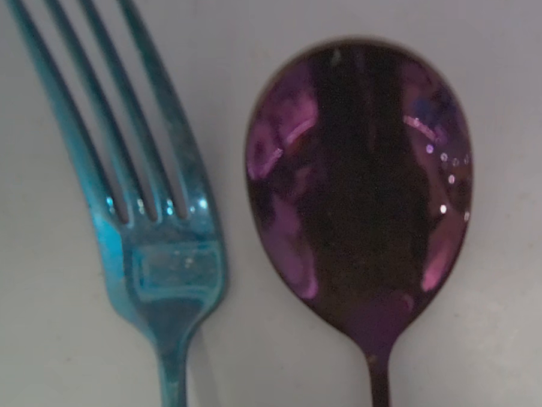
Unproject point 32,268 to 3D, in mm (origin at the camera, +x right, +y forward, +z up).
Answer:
(-43, 86, -12)

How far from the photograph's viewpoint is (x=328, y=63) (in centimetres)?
7.2

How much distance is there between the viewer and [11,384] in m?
0.091

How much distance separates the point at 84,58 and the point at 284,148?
0.036 meters

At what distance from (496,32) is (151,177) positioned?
0.066 metres

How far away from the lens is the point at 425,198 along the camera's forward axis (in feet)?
0.235

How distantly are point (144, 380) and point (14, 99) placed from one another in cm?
5.3

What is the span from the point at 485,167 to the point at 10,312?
95mm

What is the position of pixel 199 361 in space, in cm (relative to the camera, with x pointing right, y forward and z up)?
(-1.4, 8.5, -3.0)

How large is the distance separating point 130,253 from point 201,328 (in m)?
0.019

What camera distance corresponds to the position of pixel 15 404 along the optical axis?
0.091 metres

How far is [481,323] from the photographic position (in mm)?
75

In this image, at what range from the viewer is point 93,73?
79mm

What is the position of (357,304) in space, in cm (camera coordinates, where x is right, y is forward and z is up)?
(1.7, 7.6, -1.9)

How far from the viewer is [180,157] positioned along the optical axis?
3.09 inches

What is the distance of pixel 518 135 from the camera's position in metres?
0.069

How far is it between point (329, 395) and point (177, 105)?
2.40 inches

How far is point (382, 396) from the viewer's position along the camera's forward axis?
0.079 metres
